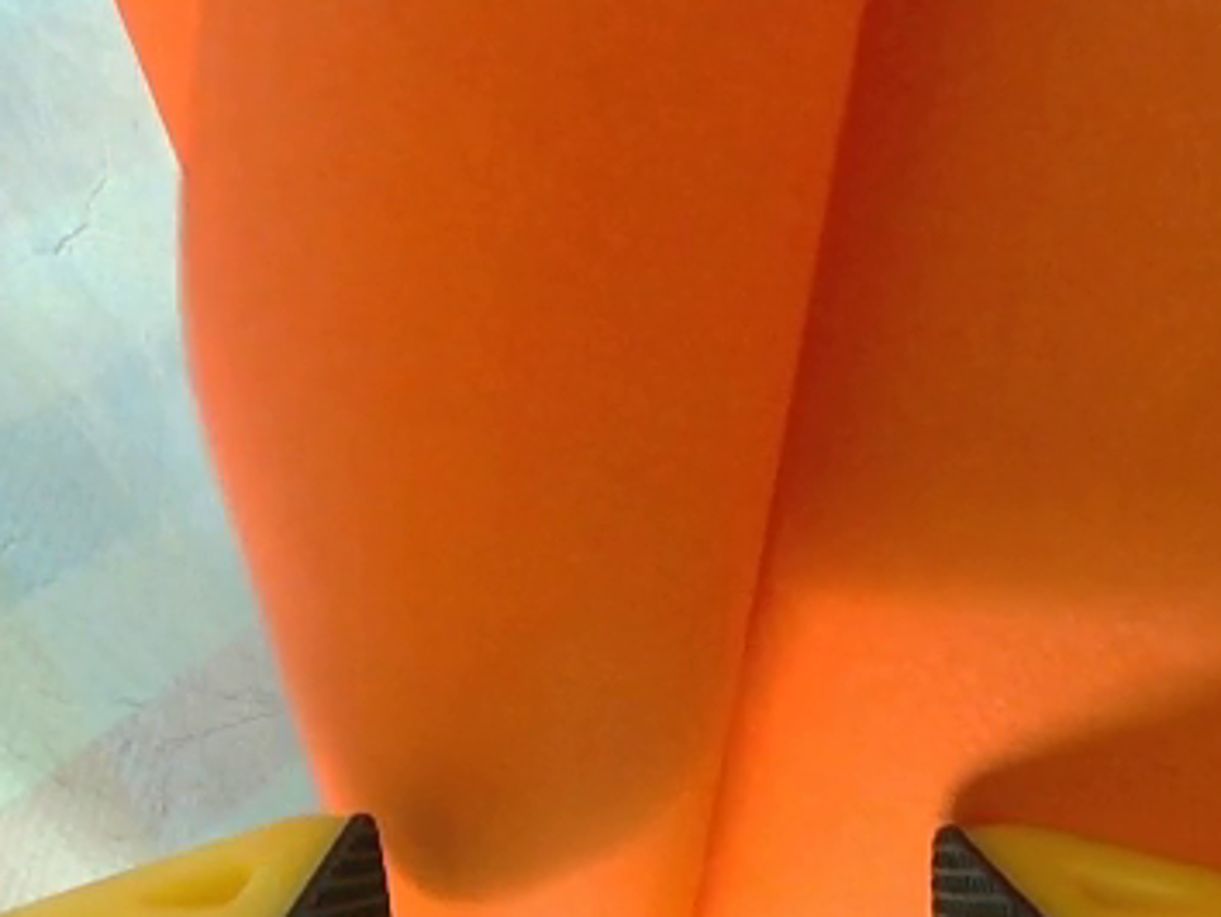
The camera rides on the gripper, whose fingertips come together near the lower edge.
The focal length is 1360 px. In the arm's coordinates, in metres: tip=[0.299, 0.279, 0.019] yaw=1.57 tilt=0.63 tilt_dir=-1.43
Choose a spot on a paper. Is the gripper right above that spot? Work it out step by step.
Paper: pixel (1219, 163)
Going straight down, the gripper lands at: (748, 794)
Offset right in the image ~ 0.023 m
Offset up in the image ~ 0.055 m
Image right, in the arm's axes = (cos(yaw), sin(yaw)) = (cos(1.57), sin(1.57)) = (0.001, 1.000)
Image up, in the arm's axes = (-sin(yaw), cos(yaw)) = (-1.000, 0.001)
Move = offset right * image right + offset up * image up = 0.023 * (0.001, 1.000) + 0.055 * (-1.000, 0.001) = (-0.055, 0.023) m
Goal = tip + move = (0.299, 0.279) + (-0.055, 0.023) = (0.244, 0.302) m
Length of the move = sqrt((-0.055)**2 + 0.023**2) = 0.060 m
Lined up (within 0.02 m)? 0.060 >= 0.02, so no
